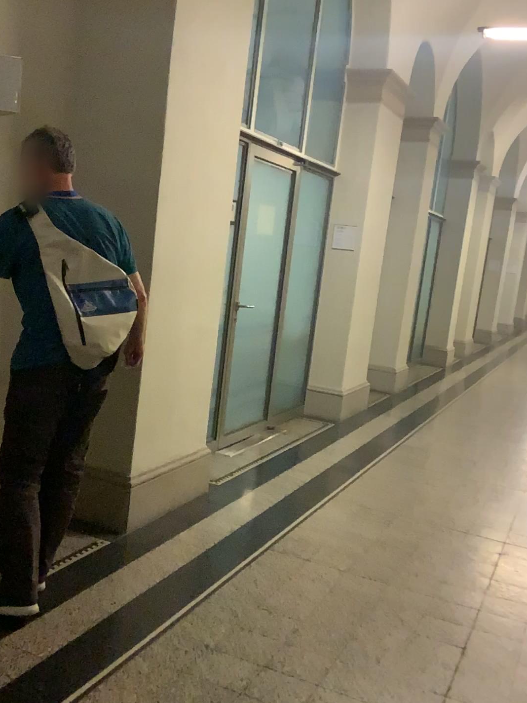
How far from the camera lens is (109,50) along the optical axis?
3726 mm

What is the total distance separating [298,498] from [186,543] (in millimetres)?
1041

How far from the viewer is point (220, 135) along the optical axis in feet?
13.7

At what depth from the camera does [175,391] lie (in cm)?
423

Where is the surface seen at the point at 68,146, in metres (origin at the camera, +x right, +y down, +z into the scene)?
(-0.95, -1.00, 3.82)

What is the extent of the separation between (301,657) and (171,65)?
8.84ft

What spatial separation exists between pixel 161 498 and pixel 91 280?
1.81m

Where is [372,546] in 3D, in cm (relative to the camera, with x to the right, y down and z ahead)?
(55, 100, 403)

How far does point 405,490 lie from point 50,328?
286 centimetres

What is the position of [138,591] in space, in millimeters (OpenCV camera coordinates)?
(-510, 981, 3212)

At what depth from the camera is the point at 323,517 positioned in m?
4.40

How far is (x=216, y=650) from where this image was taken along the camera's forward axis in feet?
9.30

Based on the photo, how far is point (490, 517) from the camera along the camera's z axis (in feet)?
15.4

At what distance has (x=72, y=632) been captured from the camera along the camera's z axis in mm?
2808

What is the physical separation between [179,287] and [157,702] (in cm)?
217

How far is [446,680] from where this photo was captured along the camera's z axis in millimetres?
2825

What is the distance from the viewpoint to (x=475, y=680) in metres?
2.85
